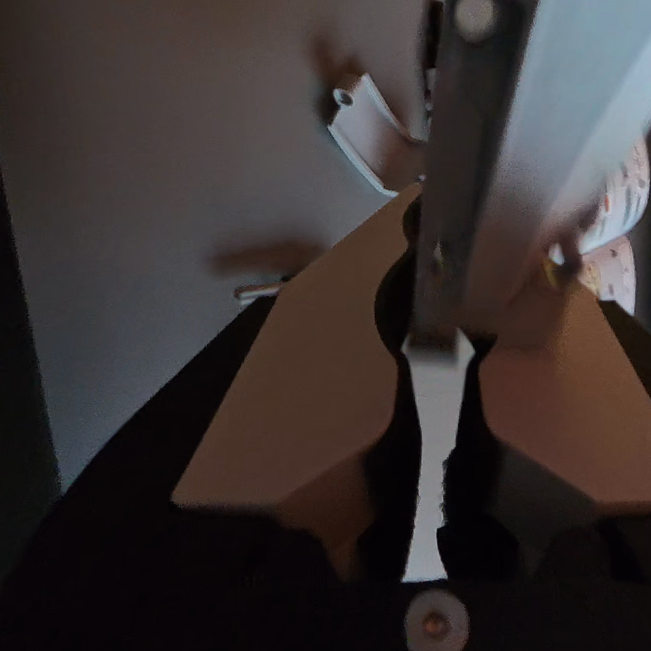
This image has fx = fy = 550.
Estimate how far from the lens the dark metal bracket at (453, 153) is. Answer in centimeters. Somewhere near 6.4 centimeters.
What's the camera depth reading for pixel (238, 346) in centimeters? It's about 9.3 centimeters away.
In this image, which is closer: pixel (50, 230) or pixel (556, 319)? Pixel (556, 319), by the look of it.
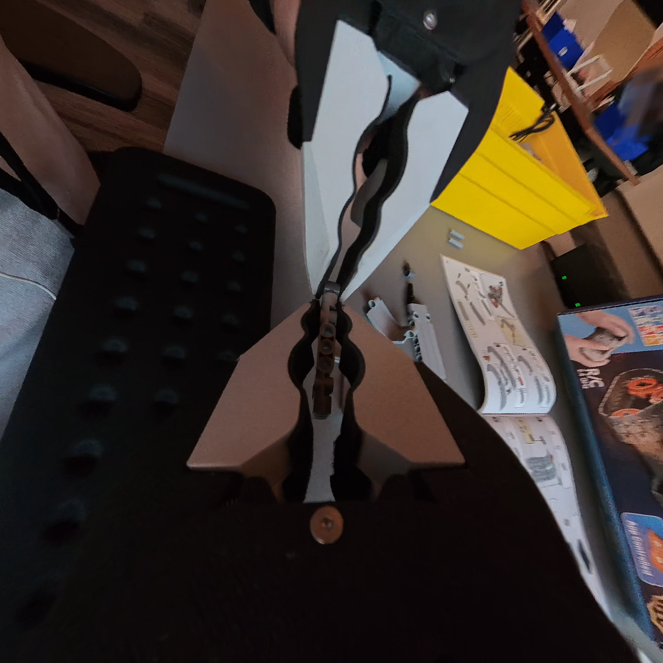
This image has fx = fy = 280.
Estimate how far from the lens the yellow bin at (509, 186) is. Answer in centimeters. Somewhere near 32.1 centimeters.
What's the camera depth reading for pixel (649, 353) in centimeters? It's about 30.3 centimeters away.
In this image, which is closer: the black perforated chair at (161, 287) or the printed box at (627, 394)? The black perforated chair, by the look of it.
